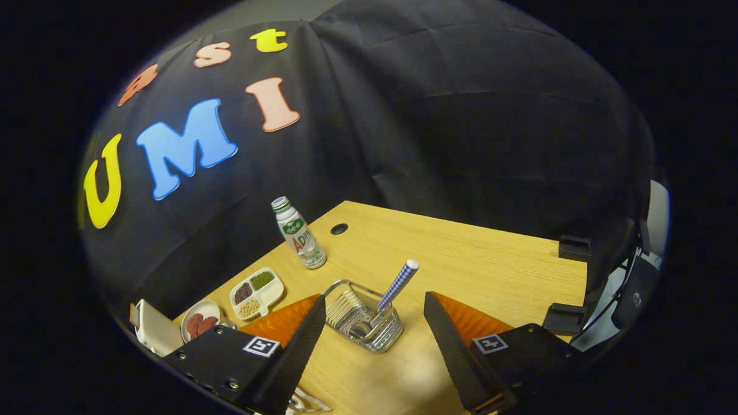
(1) Distance of the spot @ (397, 285) from the lens?
Solution: 151 mm.
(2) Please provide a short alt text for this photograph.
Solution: A robotic gripper is poised over a tabletop holding a basket, a bottle and dishes of food, with colorful letters on a dark curtain behind.
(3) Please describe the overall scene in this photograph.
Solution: A fisheye view shows two gripper jaws with orange parts reaching over a light wood-toned table. On the table are a wire basket with a blue and white handled item in it, a bottle with a green and white label, a white sectioned tray and a round dish of food. A black curtain decorated with large colorful letters hangs behind the table.
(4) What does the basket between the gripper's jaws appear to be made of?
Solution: Metal wire
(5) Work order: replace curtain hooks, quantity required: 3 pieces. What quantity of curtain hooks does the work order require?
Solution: 3 pieces
